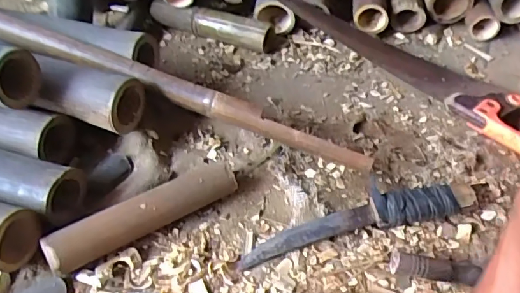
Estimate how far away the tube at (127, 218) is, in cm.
57.9
